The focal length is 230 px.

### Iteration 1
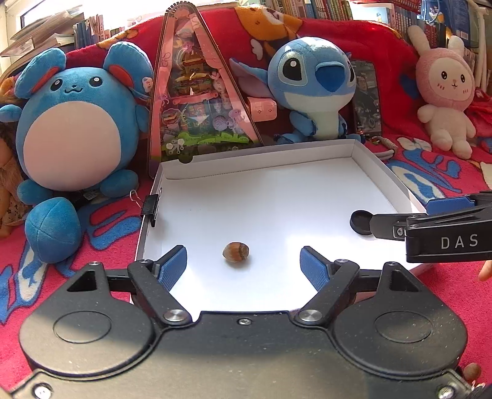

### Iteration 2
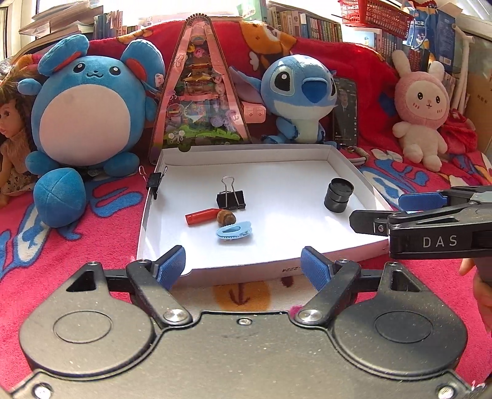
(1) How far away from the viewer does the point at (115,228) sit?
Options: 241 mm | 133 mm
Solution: 241 mm
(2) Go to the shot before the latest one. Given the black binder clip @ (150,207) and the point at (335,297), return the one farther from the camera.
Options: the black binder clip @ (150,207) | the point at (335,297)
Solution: the black binder clip @ (150,207)
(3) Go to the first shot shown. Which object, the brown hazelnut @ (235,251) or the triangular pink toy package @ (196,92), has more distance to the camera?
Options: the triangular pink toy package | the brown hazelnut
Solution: the triangular pink toy package
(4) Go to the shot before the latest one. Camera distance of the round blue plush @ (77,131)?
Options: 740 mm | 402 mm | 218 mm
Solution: 218 mm
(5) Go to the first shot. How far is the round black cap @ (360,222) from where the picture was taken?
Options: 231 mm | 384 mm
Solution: 231 mm
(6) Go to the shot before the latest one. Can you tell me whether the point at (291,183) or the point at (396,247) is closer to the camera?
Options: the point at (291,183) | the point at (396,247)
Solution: the point at (396,247)
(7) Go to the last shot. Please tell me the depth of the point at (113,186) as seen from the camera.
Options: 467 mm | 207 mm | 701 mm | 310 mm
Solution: 310 mm
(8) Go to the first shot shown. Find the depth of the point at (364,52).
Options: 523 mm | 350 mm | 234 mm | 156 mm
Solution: 350 mm
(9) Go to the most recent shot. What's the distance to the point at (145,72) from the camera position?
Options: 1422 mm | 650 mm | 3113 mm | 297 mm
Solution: 297 mm
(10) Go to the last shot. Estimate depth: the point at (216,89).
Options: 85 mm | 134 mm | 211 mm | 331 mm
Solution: 331 mm
